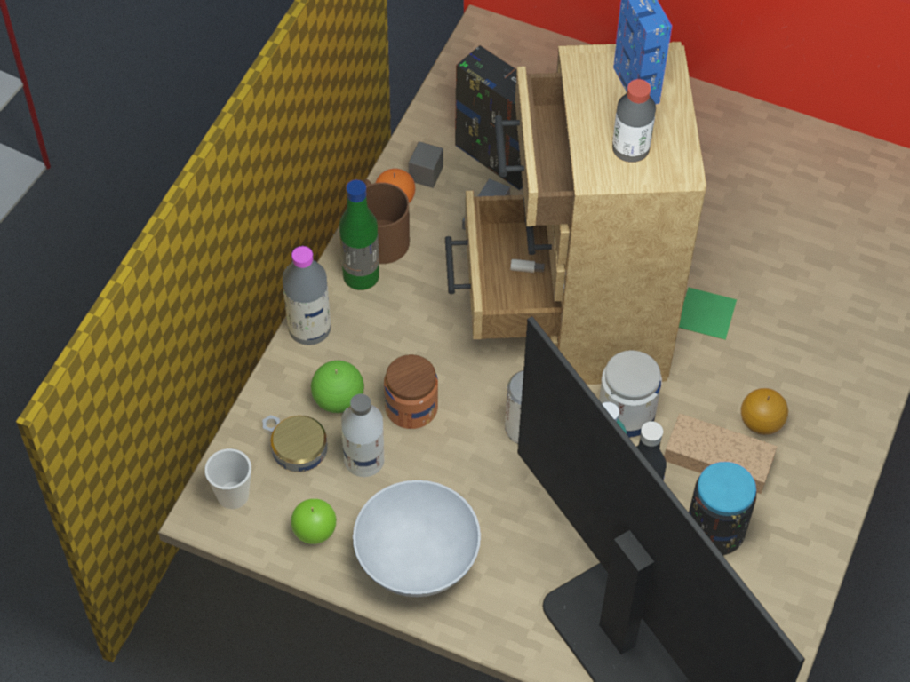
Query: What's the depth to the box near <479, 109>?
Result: 3.05 metres.
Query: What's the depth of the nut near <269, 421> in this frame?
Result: 2.87 metres.
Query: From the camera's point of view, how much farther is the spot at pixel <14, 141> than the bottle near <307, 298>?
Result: 1.13 metres.
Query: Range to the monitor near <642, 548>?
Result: 2.45 metres.
